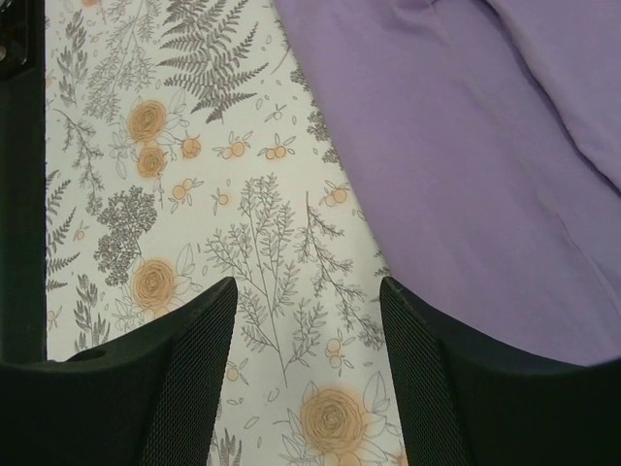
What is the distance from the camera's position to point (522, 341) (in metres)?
0.23

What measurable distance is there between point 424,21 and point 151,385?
308 mm

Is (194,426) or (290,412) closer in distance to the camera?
(194,426)

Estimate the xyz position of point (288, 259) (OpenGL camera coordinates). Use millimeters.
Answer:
(-16, -16, -278)

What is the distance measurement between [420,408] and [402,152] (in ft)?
0.68

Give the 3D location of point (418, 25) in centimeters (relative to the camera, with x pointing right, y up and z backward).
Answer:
(8.1, 16.0, -28.5)

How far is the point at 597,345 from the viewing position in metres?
0.22

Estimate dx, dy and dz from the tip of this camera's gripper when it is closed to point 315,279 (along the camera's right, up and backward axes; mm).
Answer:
(5, -10, -121)

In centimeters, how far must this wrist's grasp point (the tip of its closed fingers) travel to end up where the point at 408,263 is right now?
12.5

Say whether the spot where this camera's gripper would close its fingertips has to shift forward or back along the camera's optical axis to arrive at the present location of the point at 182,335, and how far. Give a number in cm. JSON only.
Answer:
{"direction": "back", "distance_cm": 6.0}

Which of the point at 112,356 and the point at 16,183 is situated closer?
the point at 112,356

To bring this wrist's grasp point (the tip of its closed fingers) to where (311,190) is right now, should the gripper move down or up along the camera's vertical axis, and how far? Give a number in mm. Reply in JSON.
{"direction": "up", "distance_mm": 54}

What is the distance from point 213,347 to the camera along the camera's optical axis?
11.4cm

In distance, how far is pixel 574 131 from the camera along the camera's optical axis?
24.1 cm

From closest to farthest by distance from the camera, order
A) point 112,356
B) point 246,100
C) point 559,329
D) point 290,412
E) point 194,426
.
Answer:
point 112,356, point 194,426, point 559,329, point 290,412, point 246,100

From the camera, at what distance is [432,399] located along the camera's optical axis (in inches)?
3.35

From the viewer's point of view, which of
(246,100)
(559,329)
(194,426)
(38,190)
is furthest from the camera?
(38,190)

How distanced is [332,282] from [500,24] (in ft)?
0.72

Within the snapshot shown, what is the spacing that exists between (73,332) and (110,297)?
4.5 cm

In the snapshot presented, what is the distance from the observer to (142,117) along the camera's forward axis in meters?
0.34

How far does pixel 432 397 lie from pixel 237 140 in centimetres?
26.7

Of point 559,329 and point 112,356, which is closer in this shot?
point 112,356

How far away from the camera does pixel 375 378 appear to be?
0.25 meters

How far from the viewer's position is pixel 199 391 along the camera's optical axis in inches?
3.94

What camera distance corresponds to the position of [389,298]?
131 mm

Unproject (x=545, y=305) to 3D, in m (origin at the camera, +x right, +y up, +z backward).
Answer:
(0.143, -0.041, -0.229)

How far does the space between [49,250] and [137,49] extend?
8.01 inches
